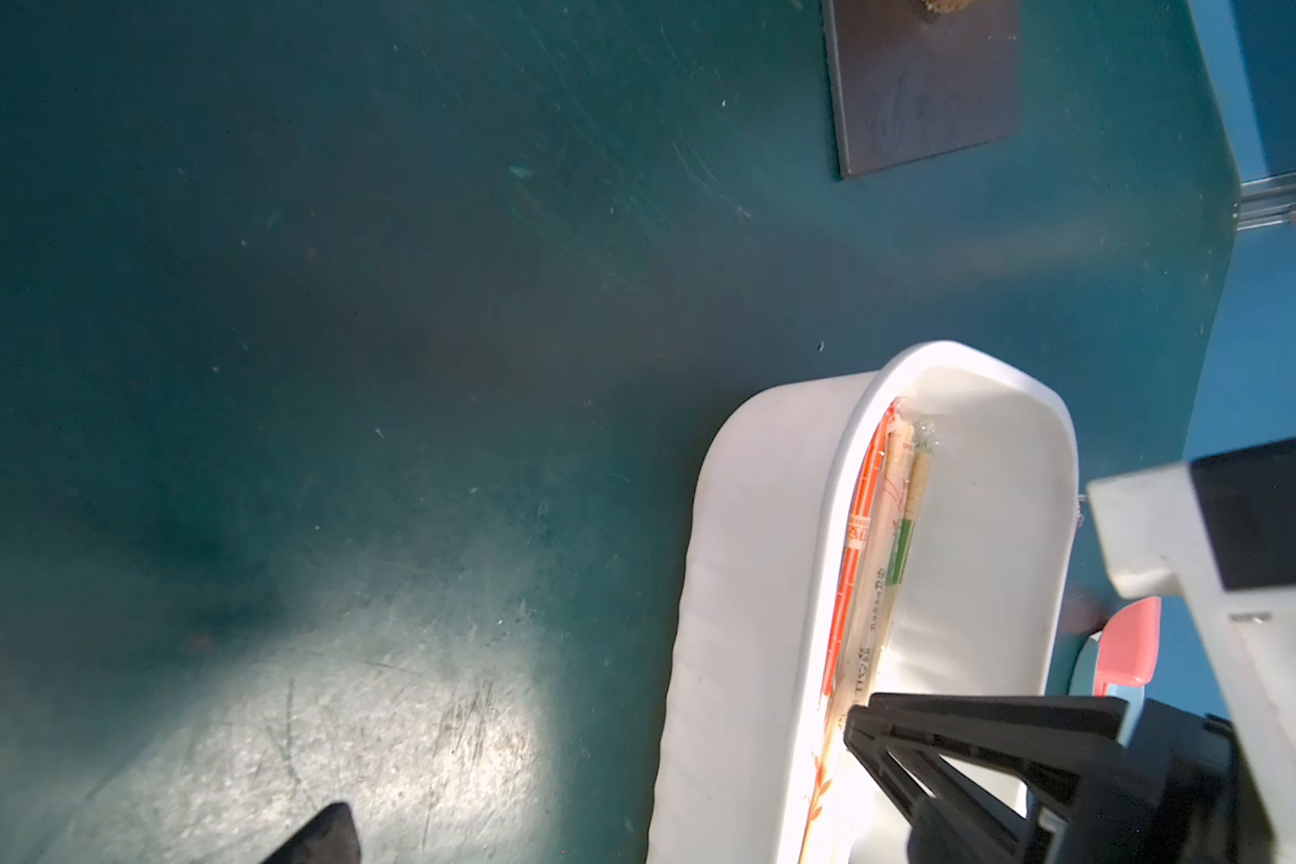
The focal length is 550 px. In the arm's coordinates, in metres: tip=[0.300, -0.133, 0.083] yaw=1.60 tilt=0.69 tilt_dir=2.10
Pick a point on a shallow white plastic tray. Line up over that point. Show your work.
Shallow white plastic tray: at (993, 533)
Spot straight below the gripper: (490, 640)
Gap right in the image ≈ 0.200 m
Gap up in the image ≈ 0.005 m
Image right, in the arm's axes = (cos(yaw), sin(yaw)) = (cos(1.60), sin(1.60)) = (-0.029, 1.000)
Image up, in the arm's axes = (-sin(yaw), cos(yaw)) = (-1.000, -0.029)
Move = gap right · image right + gap up · image up = 0.200 · (-0.029, 1.000) + 0.005 · (-1.000, -0.029) = (-0.011, 0.200) m
Target = tip + move = (0.300, -0.133) + (-0.011, 0.200) = (0.289, 0.067) m
Distance to move = √((-0.011)² + 0.200²) = 0.200 m
Lined up before the move (within 0.02 m)? 0.200 ≥ 0.02, so no
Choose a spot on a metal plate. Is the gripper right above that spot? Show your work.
Metal plate: at (921, 70)
Spot straight below the gripper: (490, 640)
Gap right in the image ≈ 0.181 m
Gap up in the image ≈ 0.177 m
Image right, in the arm's axes = (cos(yaw), sin(yaw)) = (cos(1.60), sin(1.60)) = (-0.029, 1.000)
Image up, in the arm's axes = (-sin(yaw), cos(yaw)) = (-1.000, -0.029)
Move = gap right · image right + gap up · image up = 0.181 · (-0.029, 1.000) + 0.177 · (-1.000, -0.029) = (-0.182, 0.176) m
Target = tip + move = (0.300, -0.133) + (-0.182, 0.176) = (0.118, 0.043) m
Distance to move = √((-0.182)² + 0.176²) = 0.253 m
Lined up (within 0.02 m)? 0.253 ≥ 0.02, so no
